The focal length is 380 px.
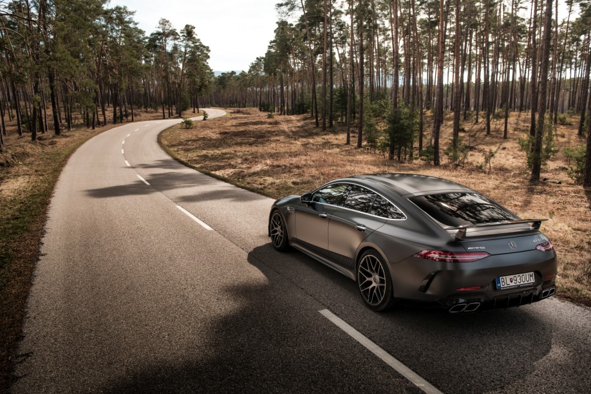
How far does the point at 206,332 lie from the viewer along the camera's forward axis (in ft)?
13.4

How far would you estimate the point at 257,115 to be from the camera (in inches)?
2631

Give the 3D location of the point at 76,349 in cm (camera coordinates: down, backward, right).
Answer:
(155, -378, -223)

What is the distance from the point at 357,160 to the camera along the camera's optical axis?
71.0 ft

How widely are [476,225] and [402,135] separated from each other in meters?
17.9

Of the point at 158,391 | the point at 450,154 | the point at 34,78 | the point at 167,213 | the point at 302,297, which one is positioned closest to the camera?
the point at 158,391

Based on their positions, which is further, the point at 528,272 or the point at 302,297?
the point at 302,297

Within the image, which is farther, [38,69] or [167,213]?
[38,69]

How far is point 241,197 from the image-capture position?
474 inches

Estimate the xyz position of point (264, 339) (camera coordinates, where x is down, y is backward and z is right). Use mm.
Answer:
(1493, -3920, -321)

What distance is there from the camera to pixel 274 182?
15267 millimetres

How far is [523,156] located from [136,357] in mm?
28344

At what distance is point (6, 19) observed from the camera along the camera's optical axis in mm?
29059

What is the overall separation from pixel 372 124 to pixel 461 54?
23416 mm

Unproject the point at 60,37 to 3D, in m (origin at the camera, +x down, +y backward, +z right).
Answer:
(-10.20, -24.13, -15.04)

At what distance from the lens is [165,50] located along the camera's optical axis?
6449 cm

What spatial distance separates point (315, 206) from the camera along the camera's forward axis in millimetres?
5952

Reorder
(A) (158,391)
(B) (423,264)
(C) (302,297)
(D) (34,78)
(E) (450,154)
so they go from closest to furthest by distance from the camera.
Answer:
(A) (158,391) → (B) (423,264) → (C) (302,297) → (E) (450,154) → (D) (34,78)

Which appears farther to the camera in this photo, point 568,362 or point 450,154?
point 450,154

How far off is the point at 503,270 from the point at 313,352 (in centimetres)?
212

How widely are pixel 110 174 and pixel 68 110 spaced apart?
104 feet

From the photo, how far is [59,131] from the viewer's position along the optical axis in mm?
34548

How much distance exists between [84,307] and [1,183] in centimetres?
1350
